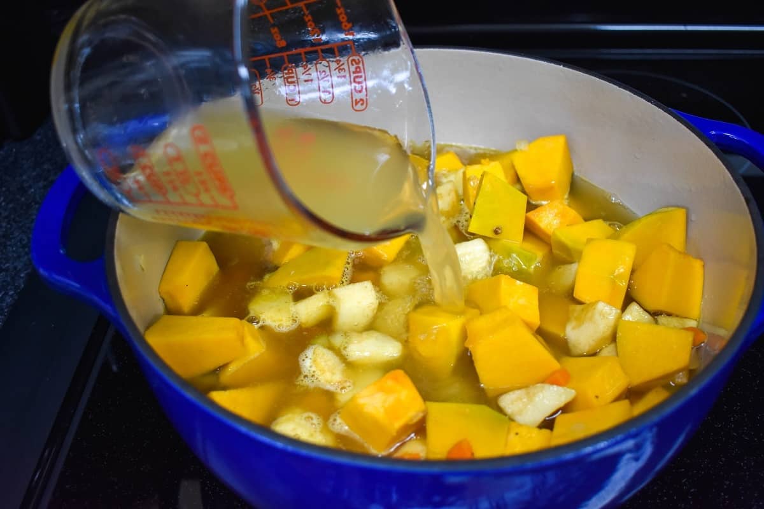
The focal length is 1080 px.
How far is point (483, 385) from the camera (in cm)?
38.9
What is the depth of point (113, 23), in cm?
33.9
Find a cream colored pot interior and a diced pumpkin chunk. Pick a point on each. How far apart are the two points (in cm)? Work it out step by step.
Cream colored pot interior: at (595, 146), depth ~ 47.1 cm
Diced pumpkin chunk: at (196, 343), depth ~ 38.3 cm
Gap in the image plane ~ 17.8 cm
Depth gap = 47.1 - 38.3 = 8.8 cm
Distance = sqrt(gap in the image plane**2 + depth gap**2) = sqrt(17.8**2 + 8.8**2) = 19.9 cm
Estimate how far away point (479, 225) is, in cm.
44.9
